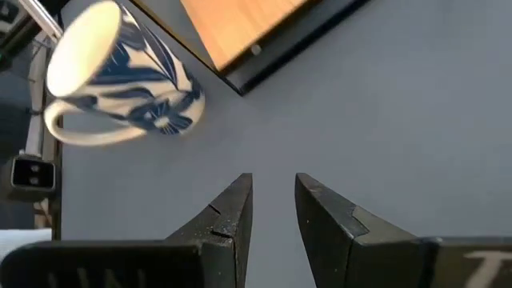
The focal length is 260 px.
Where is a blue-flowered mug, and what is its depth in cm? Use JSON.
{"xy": [118, 77], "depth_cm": 18.6}
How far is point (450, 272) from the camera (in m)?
0.037
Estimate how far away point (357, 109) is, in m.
0.201
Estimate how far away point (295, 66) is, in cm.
24.2
